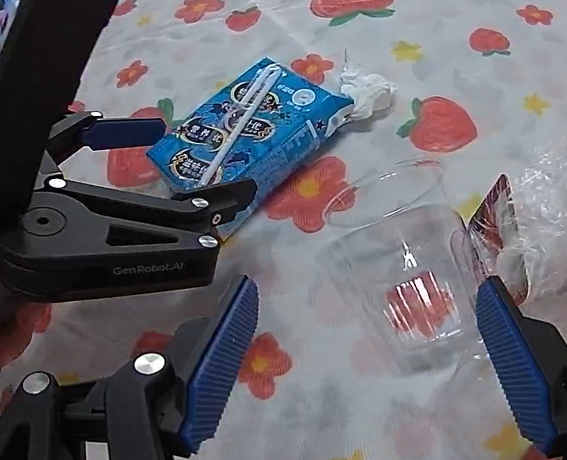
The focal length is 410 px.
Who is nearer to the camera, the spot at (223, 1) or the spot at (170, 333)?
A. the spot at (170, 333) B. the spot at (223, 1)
A
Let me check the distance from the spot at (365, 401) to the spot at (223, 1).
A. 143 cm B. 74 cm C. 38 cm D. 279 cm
C
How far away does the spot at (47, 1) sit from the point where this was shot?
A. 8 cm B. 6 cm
A
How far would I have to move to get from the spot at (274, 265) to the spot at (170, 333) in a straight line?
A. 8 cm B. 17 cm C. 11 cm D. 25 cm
A
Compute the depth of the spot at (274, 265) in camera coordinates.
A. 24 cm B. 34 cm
A
